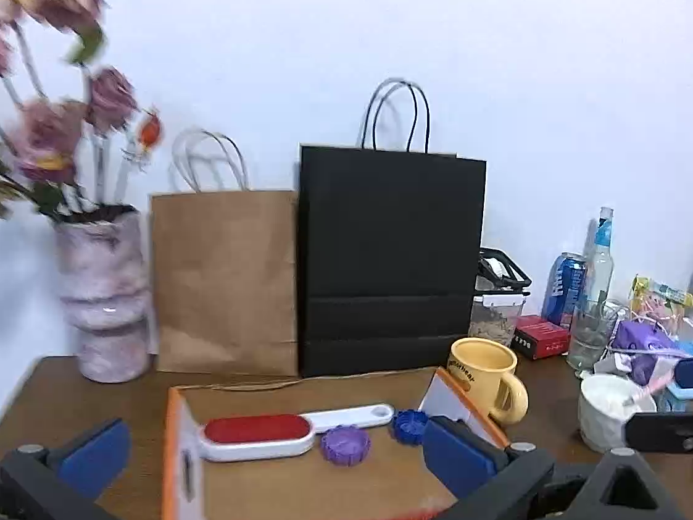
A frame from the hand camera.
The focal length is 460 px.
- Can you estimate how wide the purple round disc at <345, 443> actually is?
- 5.8 cm
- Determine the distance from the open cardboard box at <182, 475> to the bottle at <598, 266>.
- 79.1 cm
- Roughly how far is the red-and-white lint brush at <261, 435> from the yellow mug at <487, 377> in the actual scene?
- 29.3 cm
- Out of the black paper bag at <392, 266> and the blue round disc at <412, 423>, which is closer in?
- the blue round disc
